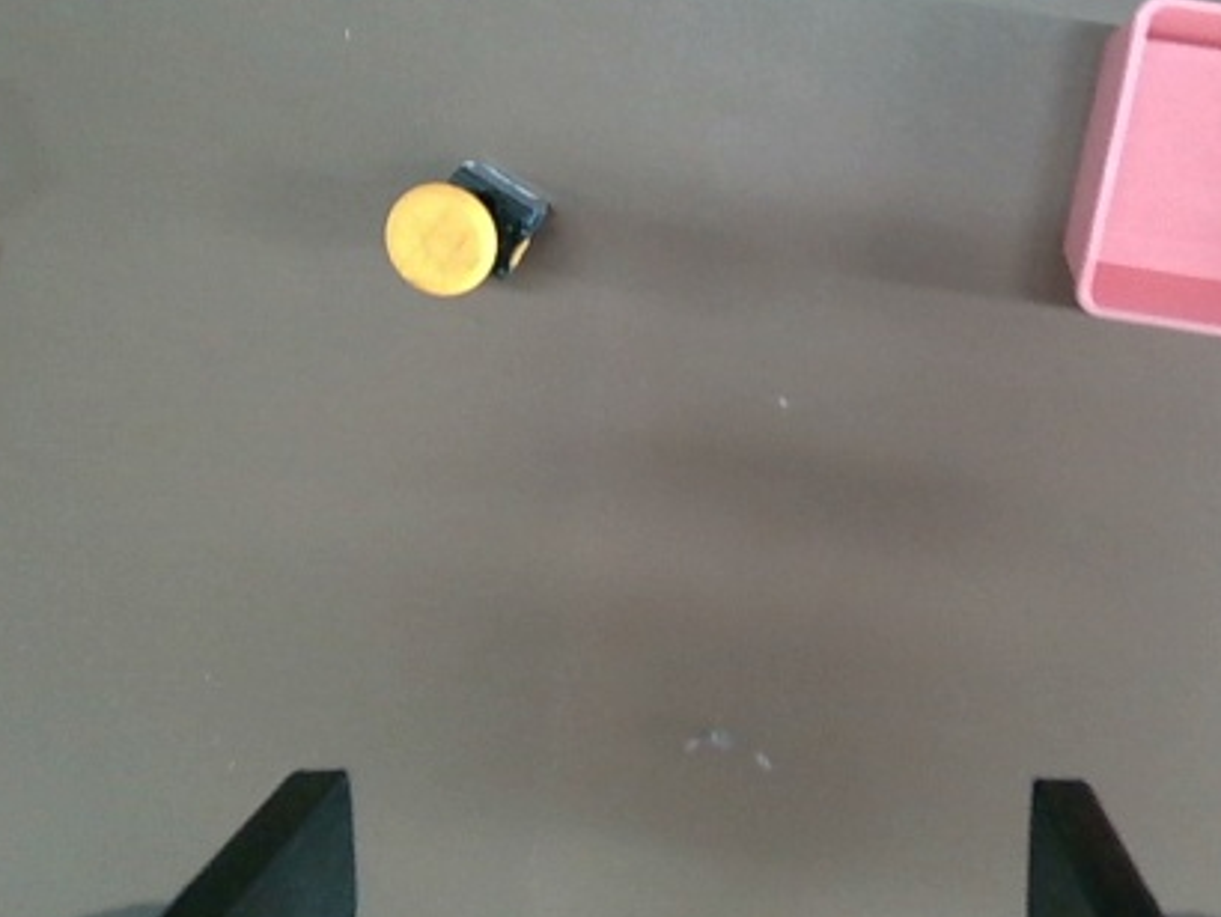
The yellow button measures 3.9 cm across.
